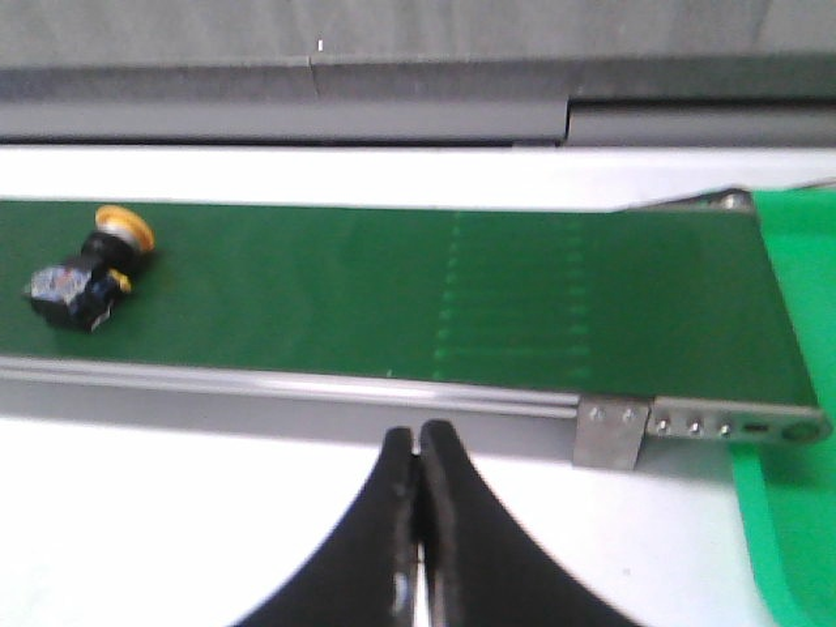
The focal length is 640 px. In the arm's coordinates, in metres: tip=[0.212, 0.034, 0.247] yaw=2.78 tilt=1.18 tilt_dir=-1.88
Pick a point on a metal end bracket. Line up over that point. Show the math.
Metal end bracket: at (611, 430)
Where the gripper would land: below the picture
Error right in the picture: about 0.073 m
Error up in the picture: about 0.125 m
Picture right, in the arm's axes = (cos(yaw), sin(yaw)) = (cos(2.78), sin(2.78)) = (-0.935, 0.354)
Picture up, in the arm's axes = (-sin(yaw), cos(yaw)) = (-0.354, -0.935)
Move = error right * picture right + error up * picture up = 0.073 * (-0.935, 0.354) + 0.125 * (-0.354, -0.935) = (-0.113, -0.091) m
Goal = tip + move = (0.212, 0.034) + (-0.113, -0.091) = (0.099, -0.057) m
Distance to move = sqrt((-0.113)^2 + (-0.091)^2) = 0.145 m
Already lined up (within 0.02 m)? 0.145 >= 0.02, so no
